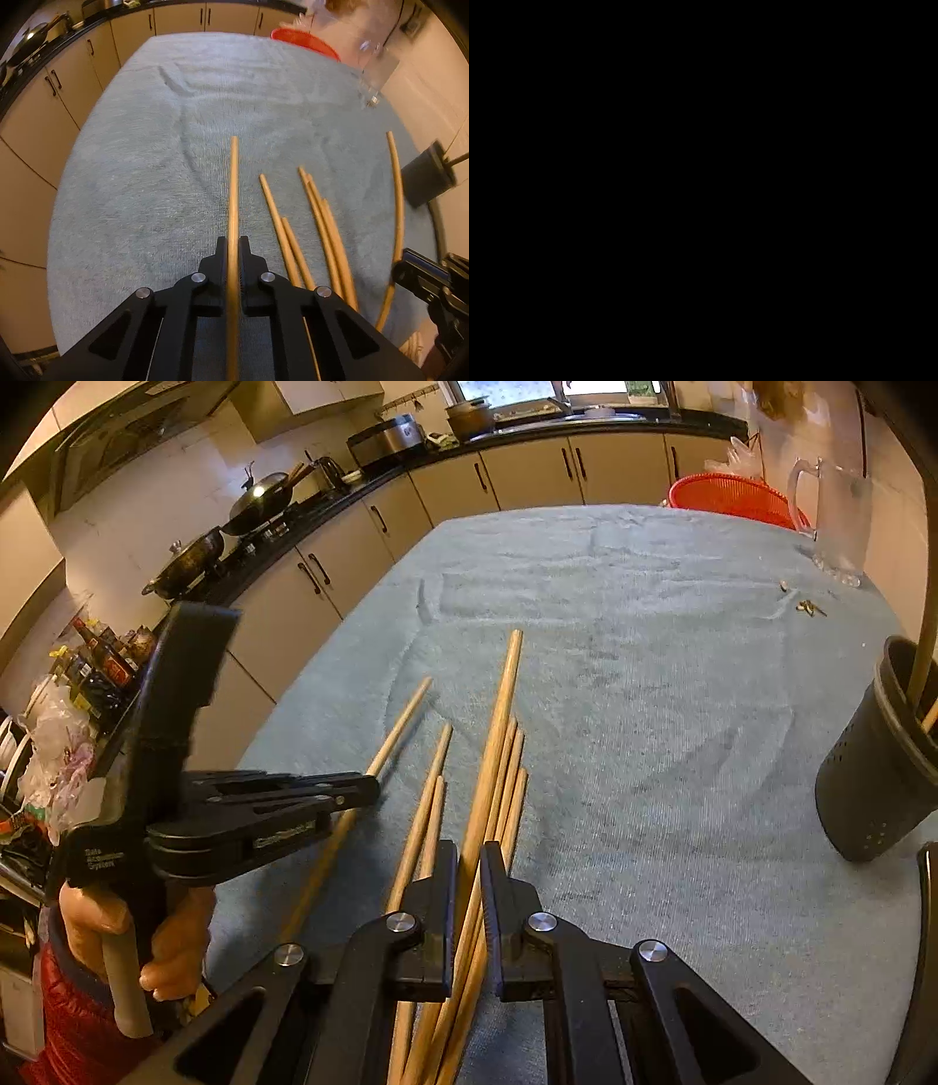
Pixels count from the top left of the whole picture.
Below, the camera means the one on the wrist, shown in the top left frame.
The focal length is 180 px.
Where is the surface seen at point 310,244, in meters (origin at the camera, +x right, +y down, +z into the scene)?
(0.068, 0.043, 0.142)

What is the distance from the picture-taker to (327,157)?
0.610ft

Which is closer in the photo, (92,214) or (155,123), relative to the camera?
(92,214)

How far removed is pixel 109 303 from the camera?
10.0 centimetres

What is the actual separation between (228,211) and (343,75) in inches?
18.89

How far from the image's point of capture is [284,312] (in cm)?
5.6

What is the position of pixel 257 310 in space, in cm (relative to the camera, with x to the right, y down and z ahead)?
(1.1, 5.0, 6.6)

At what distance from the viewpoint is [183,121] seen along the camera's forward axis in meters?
0.179

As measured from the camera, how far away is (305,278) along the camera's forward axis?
12.8cm

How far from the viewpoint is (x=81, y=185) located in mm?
134

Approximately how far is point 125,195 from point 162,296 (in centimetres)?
10.5

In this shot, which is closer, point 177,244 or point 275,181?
point 177,244

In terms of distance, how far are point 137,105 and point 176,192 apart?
136 mm

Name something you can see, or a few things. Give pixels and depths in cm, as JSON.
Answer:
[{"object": "desk", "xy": [146, 176], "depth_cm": 14.8}]

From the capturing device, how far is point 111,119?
170 millimetres

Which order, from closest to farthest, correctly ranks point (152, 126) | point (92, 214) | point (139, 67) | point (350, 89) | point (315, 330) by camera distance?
point (315, 330) < point (92, 214) < point (152, 126) < point (139, 67) < point (350, 89)

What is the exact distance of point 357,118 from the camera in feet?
0.790

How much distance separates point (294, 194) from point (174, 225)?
0.108 metres
